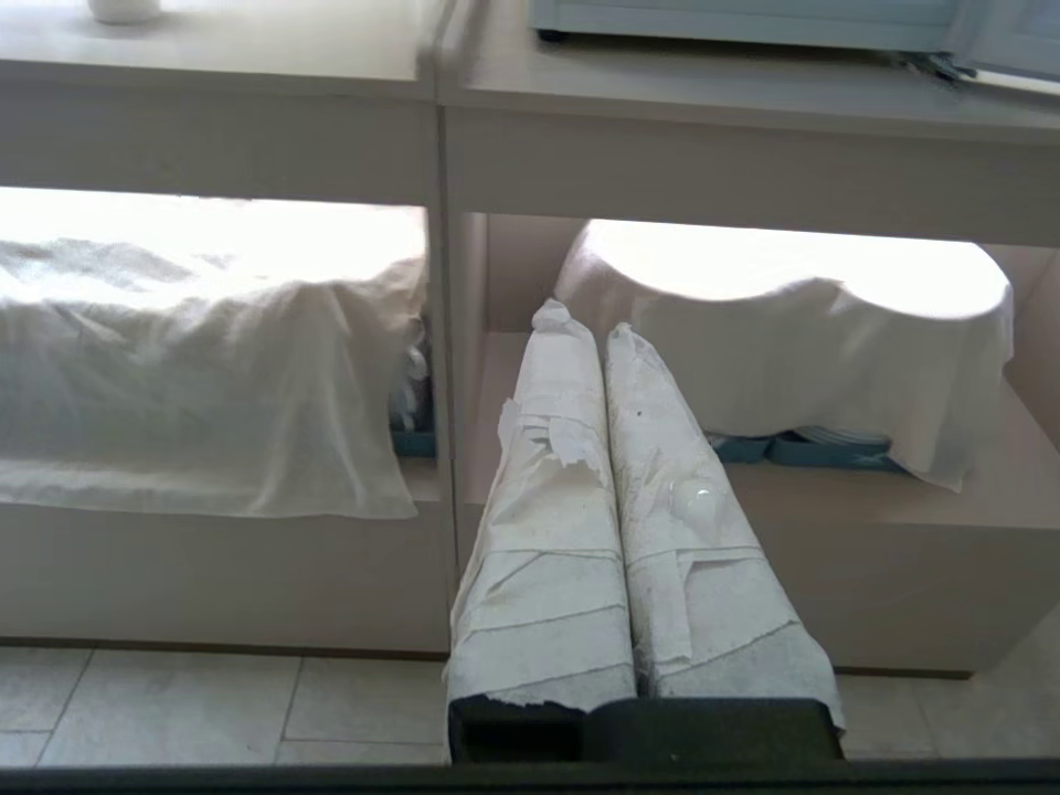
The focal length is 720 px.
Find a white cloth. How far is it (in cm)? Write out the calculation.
Location: (836, 332)
Opposite edges: (562, 271), (1000, 375)
Apparent size = sqrt((1000 - 562)^2 + (375 - 271)^2) = 450 px
Physical size ≈ 54.4 cm
Depth = focal length * physical size / apparent size = 720 * 54.4 / 450 = 87.0 cm
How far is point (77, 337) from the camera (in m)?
0.84
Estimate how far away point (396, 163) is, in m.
0.58
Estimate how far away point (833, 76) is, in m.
0.60
